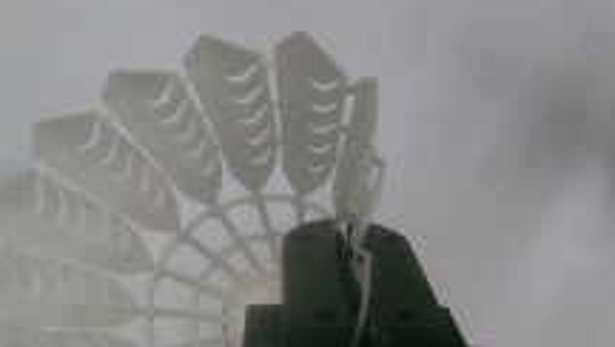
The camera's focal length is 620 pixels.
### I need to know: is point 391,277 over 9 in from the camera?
no

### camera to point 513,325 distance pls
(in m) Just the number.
0.308

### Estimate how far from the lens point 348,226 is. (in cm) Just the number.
12.8

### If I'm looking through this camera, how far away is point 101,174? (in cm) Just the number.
13.7

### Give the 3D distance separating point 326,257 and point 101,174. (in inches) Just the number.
2.3

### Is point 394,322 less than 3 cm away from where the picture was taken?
no

